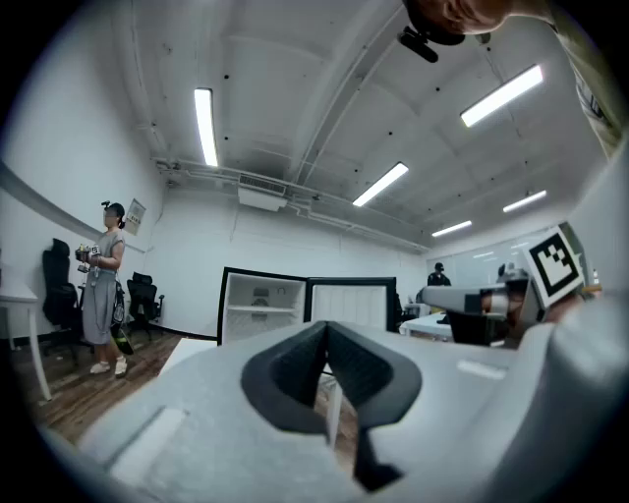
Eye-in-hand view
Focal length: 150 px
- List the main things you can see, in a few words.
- People, office chairs, open mini fridge, white tables, ceiling lights, black-and-white marker, gripper jaws
- Does the camera see the fridge at (262, 290) from a shorter distance than the surface at (234, 191)? Return a boolean.
- true
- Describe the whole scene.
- A wide fisheye view shows a white-walled room with a wood-look floor and long lights on the ceiling, with a gripper's dark jaws in the foreground. A small fridge stands with its door open beyond the jaws, and a person wearing gear on their head stands on the left near black office chairs. On the right there is a black-and-white square marker on another device, and part of a person's head leans in at the top.
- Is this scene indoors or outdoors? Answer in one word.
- Indoors
